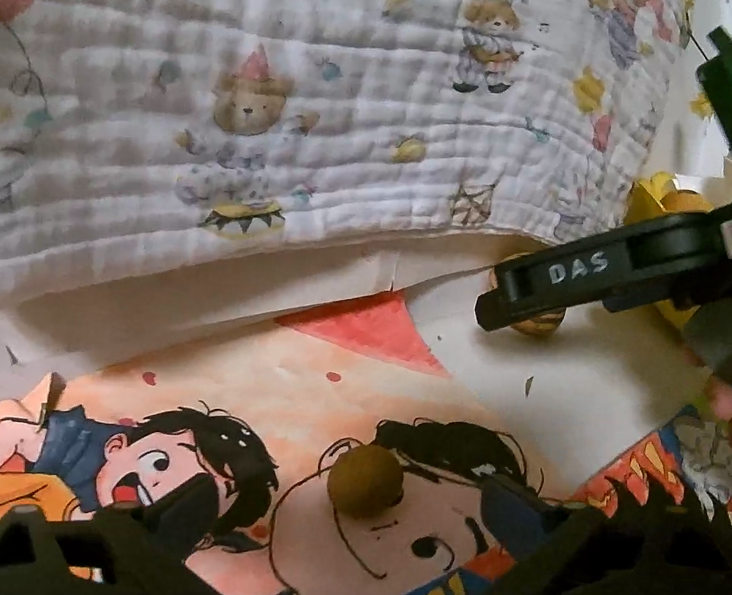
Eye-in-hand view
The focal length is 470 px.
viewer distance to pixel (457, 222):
24.1 cm
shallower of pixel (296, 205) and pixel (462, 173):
Pixel (296, 205)
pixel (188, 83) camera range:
14.1 cm
